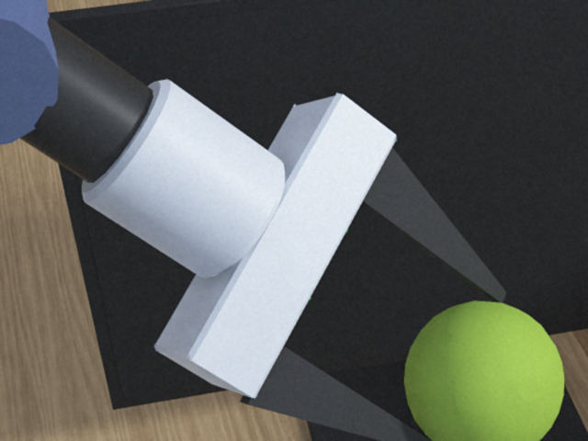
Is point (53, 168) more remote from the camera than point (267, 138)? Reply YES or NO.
YES
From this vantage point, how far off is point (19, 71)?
39.1 centimetres
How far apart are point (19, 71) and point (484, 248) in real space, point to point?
38.9 centimetres
